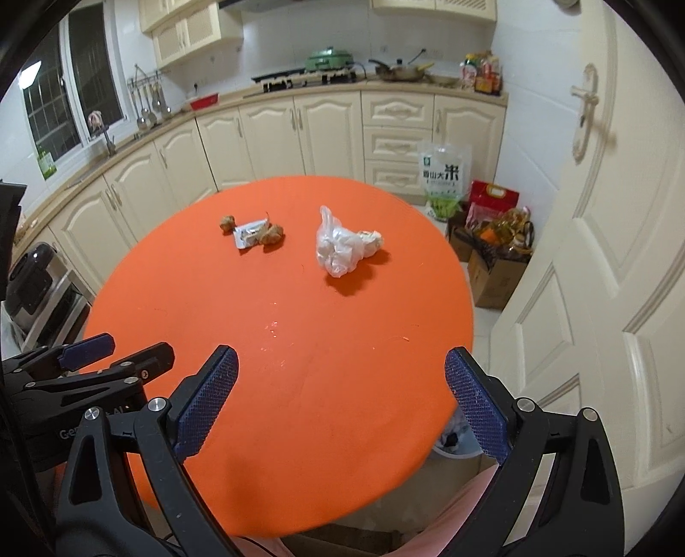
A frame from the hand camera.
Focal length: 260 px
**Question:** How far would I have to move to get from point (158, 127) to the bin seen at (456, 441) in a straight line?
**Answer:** 2.426 m

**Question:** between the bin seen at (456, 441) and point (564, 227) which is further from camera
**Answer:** the bin seen at (456, 441)

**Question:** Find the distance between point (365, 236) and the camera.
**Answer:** 0.301 m

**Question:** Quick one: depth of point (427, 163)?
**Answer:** 1.346 m

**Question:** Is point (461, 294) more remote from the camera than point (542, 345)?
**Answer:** no

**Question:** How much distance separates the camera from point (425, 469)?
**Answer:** 0.677 m

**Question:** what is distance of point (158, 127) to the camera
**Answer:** 1.339 m

